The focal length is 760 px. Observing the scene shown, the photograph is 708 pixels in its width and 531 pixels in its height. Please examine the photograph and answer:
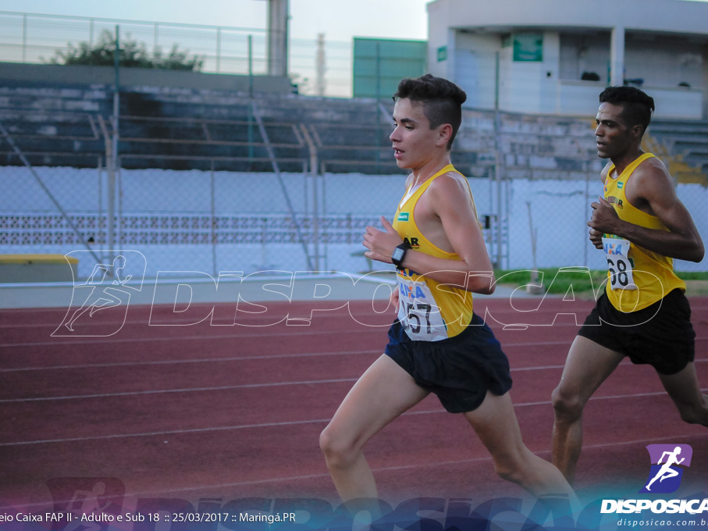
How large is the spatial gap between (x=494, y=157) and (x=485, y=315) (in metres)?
11.9

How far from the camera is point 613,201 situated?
348 cm

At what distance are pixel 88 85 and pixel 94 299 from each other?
963 cm

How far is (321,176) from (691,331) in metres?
13.2

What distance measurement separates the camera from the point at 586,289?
40.9ft

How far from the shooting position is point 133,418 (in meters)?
5.10

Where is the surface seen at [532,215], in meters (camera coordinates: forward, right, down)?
(16.76, 3.96, -1.12)

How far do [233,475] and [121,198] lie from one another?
10082 millimetres

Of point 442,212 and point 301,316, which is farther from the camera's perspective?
point 301,316

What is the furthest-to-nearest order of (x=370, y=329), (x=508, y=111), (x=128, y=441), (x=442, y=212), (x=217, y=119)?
1. (x=508, y=111)
2. (x=217, y=119)
3. (x=370, y=329)
4. (x=128, y=441)
5. (x=442, y=212)

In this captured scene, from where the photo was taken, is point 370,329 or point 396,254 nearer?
point 396,254

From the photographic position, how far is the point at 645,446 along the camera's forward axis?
461 cm

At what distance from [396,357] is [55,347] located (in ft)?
18.6

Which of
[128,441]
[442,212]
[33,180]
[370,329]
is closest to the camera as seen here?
[442,212]

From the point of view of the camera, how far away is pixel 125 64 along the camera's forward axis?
67.5 ft

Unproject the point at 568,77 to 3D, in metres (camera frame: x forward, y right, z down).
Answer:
(28.70, 8.14, -7.12)

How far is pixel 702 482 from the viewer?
3868 millimetres

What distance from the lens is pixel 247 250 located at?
48.9 feet

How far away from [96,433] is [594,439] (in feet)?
10.2

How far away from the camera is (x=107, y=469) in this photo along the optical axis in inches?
160

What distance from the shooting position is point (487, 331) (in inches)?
110

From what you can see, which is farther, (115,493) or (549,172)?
(549,172)

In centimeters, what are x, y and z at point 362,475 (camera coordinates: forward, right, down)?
(259, 3, 72)
